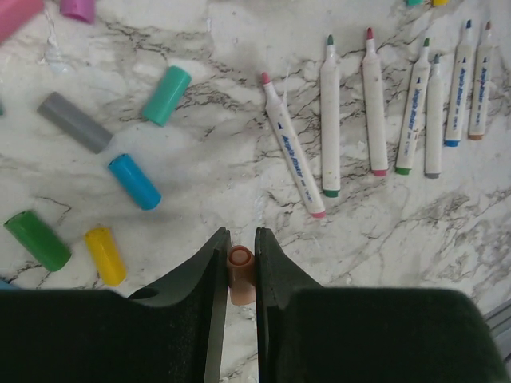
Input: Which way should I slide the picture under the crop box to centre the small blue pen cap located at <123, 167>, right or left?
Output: right
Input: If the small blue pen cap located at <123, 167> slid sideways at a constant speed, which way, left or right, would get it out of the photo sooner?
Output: left
